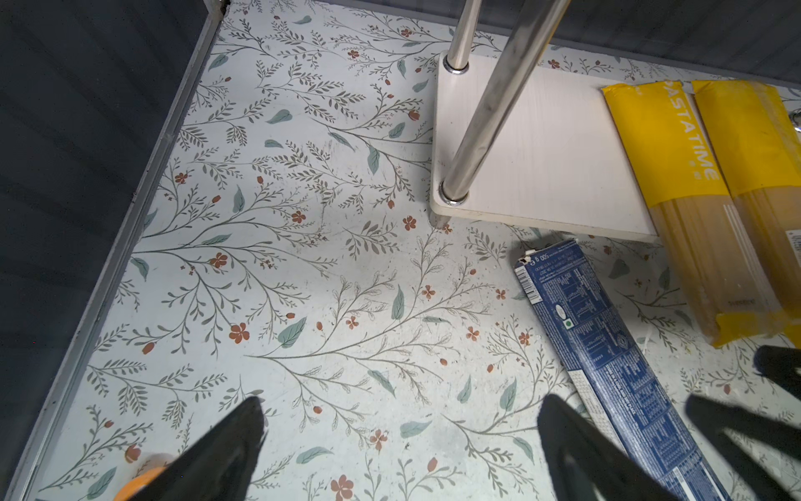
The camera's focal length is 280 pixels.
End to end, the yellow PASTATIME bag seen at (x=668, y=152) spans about 13.2 cm.
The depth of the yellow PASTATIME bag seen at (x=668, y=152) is 29.3 cm.
